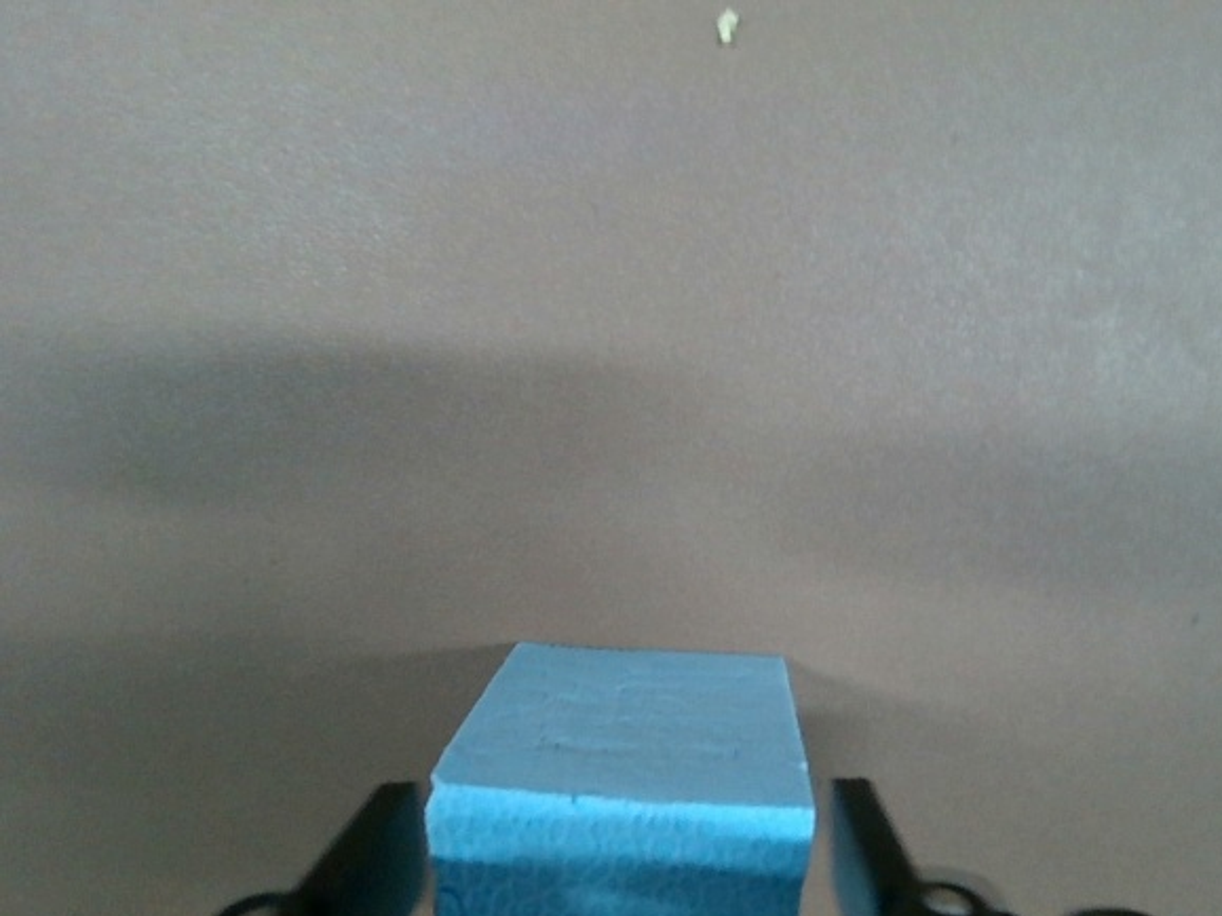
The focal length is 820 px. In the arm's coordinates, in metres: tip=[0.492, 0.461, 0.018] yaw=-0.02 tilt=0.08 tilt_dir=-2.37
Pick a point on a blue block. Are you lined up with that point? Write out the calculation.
Blue block: pixel (623, 847)
Going straight down, the gripper lands at: (626, 807)
Error right in the picture ≈ 0.006 m
Error up in the picture ≈ 0.020 m (measured in the arm's xy plane; from this camera angle, the point appears below the landing spot)
Picture right, in the arm's axes = (cos(yaw), sin(yaw)) = (cos(-0.02), sin(-0.02)) = (1.000, -0.020)
Picture up, in the arm's axes = (-sin(yaw), cos(yaw)) = (0.020, 1.000)
Move = error right · picture right + error up · picture up = 0.006 · (1.000, -0.020) + 0.020 · (0.020, 1.000) = (0.006, 0.020) m
New position = tip + move = (0.492, 0.461) + (0.006, 0.020) = (0.498, 0.481) m
Length of the move = √(0.006² + 0.020²) = 0.021 m
Lined up (within 0.02 m)? 0.021 ≥ 0.02, so no
